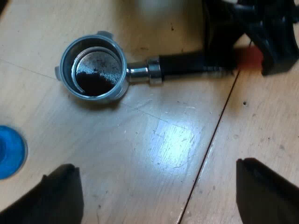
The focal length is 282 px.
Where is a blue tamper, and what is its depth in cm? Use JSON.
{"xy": [9, 151], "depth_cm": 25.4}
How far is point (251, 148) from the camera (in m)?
0.276
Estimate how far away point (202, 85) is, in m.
0.288
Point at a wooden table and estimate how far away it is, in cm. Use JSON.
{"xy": [177, 140], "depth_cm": 27.7}
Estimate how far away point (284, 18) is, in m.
0.189
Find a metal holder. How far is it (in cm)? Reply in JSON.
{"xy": [93, 70], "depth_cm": 27.4}
